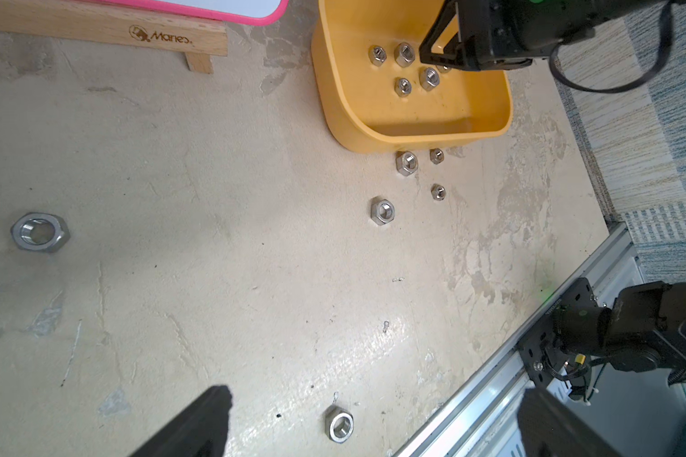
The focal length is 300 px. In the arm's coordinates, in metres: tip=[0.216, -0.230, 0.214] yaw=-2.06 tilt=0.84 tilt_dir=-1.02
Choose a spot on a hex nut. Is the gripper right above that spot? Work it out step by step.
Hex nut: pixel (383, 211)
Where the gripper would land: (266, 339)
Offset right in the image ≈ 0.112 m
Offset up in the image ≈ 0.123 m
Image right, in the arm's axes = (cos(yaw), sin(yaw)) = (cos(-2.06), sin(-2.06)) = (-0.470, -0.883)
Image up, in the arm's axes = (-sin(yaw), cos(yaw)) = (0.883, -0.470)
Move = offset right × image right + offset up × image up = 0.112 × (-0.470, -0.883) + 0.123 × (0.883, -0.470) = (0.056, -0.157) m
Target = tip + move = (0.216, -0.230) + (0.056, -0.157) = (0.272, -0.387) m
Distance to move = √(0.056² + (-0.157)²) = 0.167 m
Lined up (within 0.02 m)? 0.167 ≥ 0.02, so no
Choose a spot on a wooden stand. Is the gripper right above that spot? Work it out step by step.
Wooden stand: pixel (178, 36)
Where the gripper would land: (266, 339)
Offset right in the image ≈ -0.087 m
Offset up in the image ≈ 0.203 m
Image right, in the arm's axes = (cos(yaw), sin(yaw)) = (cos(-2.06), sin(-2.06)) = (-0.470, -0.883)
Image up, in the arm's axes = (-sin(yaw), cos(yaw)) = (0.883, -0.470)
Move = offset right × image right + offset up × image up = -0.087 × (-0.470, -0.883) + 0.203 × (0.883, -0.470) = (0.220, -0.019) m
Target = tip + move = (0.216, -0.230) + (0.220, -0.019) = (0.436, -0.249) m
Distance to move = √(0.220² + (-0.019)²) = 0.221 m
Lined up (within 0.02 m)? 0.221 ≥ 0.02, so no
